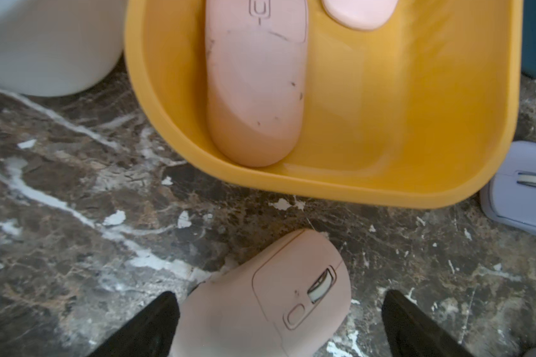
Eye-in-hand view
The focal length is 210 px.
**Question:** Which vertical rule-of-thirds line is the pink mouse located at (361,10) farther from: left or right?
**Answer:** left

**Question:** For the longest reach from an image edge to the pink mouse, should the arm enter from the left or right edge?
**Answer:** left

